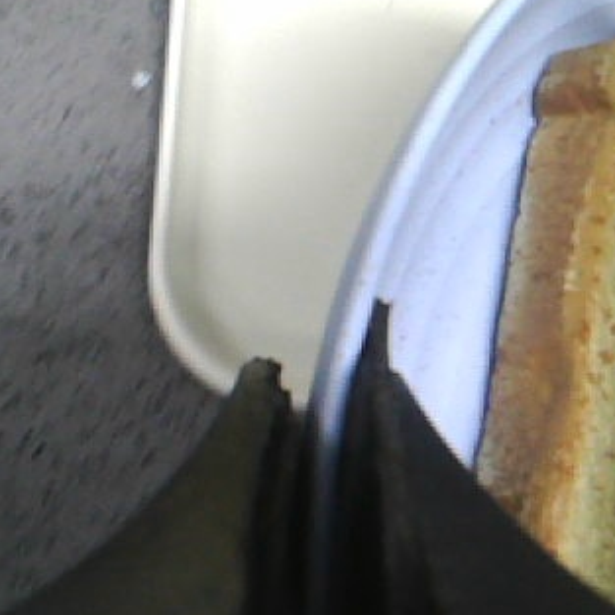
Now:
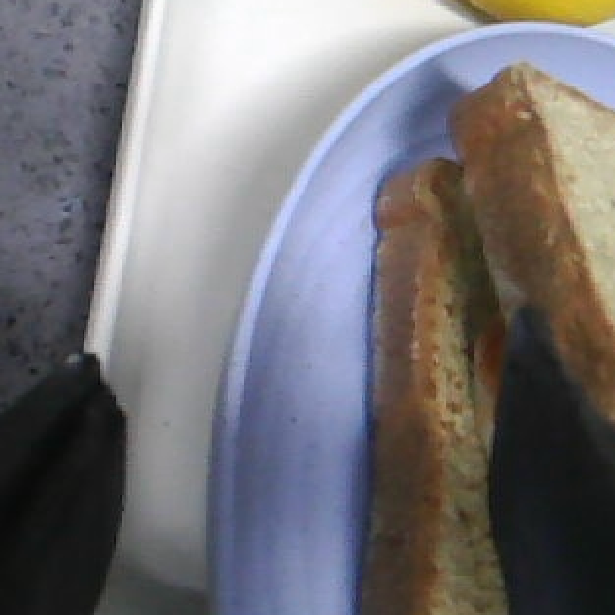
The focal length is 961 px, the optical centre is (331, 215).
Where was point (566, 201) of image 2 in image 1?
moved
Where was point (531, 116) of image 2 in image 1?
moved
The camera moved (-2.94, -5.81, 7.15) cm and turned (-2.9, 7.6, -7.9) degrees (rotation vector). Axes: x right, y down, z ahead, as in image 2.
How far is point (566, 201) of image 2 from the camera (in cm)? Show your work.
In image 1: it moved, so can't triangulate
Estimated depth ≈ 16.5 cm
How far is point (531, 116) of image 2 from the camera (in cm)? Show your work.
In image 1: it moved, so can't triangulate
Estimated depth ≈ 17.4 cm
